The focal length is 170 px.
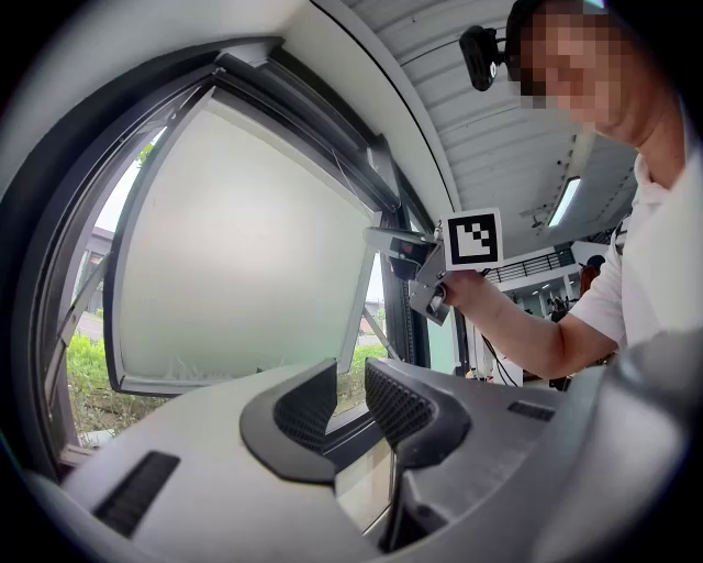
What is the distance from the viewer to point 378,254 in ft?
2.50

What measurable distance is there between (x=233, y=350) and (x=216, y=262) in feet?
0.80

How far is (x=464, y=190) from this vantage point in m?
1.73

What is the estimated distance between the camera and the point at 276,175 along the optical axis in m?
0.43

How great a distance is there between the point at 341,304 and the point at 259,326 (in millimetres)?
331

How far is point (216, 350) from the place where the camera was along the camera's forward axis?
0.35 metres

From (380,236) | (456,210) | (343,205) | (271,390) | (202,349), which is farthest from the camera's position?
(456,210)

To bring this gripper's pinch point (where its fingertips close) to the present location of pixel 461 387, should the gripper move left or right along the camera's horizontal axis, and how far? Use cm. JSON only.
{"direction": "right", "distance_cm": 4.0}

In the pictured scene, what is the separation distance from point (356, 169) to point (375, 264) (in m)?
0.41

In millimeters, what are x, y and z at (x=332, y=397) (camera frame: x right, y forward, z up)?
(-11, 92, -75)

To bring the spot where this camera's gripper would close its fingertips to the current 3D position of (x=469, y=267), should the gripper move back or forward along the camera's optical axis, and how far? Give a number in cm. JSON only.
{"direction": "forward", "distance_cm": 4.7}

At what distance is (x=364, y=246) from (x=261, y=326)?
1.750 ft

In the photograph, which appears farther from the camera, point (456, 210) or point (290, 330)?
point (456, 210)

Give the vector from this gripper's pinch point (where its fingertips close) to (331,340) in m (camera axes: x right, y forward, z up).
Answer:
(-0.080, 0.544, -0.194)

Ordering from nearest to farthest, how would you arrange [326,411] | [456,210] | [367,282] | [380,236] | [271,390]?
[271,390] → [326,411] → [380,236] → [367,282] → [456,210]

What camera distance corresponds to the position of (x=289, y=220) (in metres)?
0.48

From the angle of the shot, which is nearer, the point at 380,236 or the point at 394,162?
the point at 380,236

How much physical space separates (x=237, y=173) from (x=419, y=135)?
1307mm

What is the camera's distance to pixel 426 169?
4.128 feet

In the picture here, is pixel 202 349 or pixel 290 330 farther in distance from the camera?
pixel 290 330

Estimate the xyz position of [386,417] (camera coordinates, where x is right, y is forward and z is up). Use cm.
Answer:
(2.1, 7.7, -7.8)

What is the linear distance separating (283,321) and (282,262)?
7.39 inches

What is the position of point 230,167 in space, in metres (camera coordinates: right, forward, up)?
(-0.313, 0.332, 0.297)

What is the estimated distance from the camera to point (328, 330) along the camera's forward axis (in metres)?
0.64

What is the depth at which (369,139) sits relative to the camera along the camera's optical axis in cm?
100.2

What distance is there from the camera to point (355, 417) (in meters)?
0.29

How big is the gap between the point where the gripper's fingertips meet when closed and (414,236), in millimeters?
170
